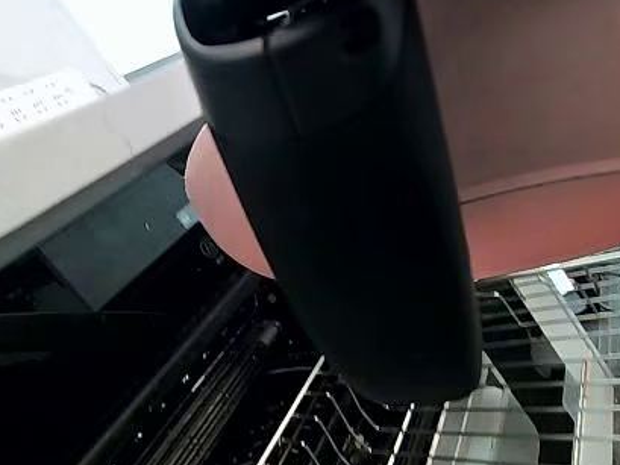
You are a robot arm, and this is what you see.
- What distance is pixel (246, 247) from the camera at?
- ~11.6 cm.
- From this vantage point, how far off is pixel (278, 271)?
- ~7.0 cm.
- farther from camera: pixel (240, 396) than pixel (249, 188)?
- Yep.
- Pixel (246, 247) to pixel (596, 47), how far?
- ~8.2 cm.
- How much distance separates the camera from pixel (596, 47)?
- ~6.4 cm.
